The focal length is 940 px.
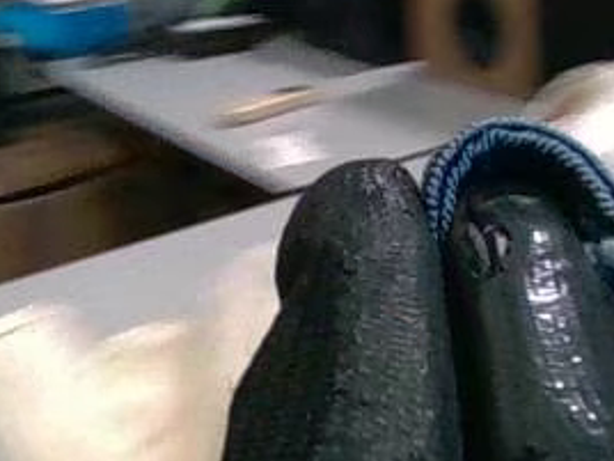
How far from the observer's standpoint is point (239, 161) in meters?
0.948

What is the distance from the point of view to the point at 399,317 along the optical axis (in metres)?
0.067

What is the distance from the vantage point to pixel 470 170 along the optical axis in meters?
0.090

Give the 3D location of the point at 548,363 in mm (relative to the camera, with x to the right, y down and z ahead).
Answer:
(17, 9, 65)

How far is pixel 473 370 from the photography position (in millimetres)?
69

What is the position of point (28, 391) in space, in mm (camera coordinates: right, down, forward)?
(-132, 75, 465)

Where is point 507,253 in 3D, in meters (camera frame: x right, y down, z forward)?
(0.016, 0.002, 0.075)

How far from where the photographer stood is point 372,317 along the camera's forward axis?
0.220 ft

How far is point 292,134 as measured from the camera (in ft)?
3.302

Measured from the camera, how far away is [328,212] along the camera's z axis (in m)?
0.080

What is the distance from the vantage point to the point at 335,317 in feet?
0.222

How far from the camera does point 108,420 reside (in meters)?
0.448
